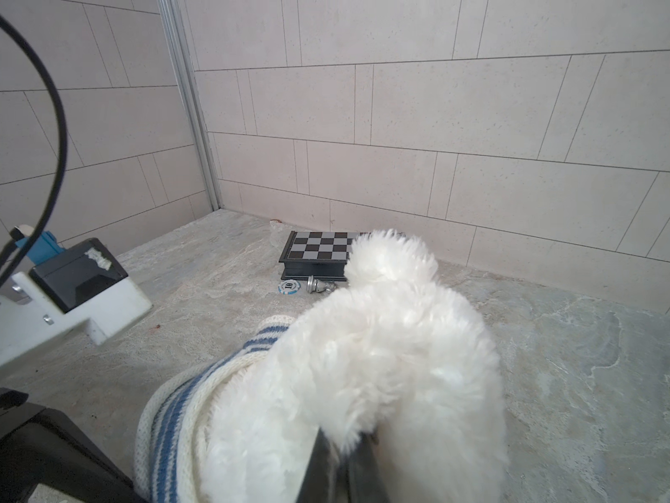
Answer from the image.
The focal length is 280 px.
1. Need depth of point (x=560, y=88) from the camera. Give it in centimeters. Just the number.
43.2
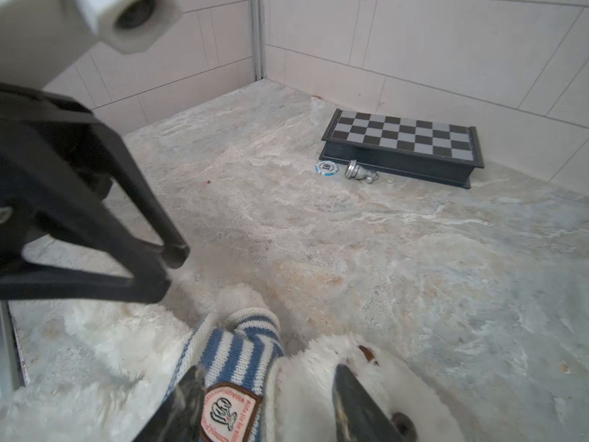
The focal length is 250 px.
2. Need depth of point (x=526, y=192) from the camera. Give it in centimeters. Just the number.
44.8
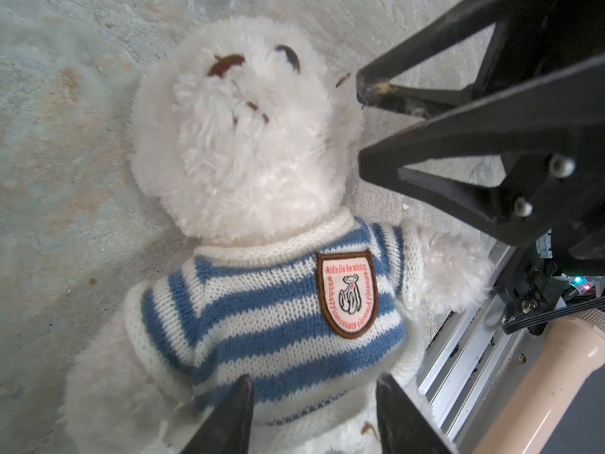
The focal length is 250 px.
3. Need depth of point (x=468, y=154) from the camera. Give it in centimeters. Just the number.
8.5
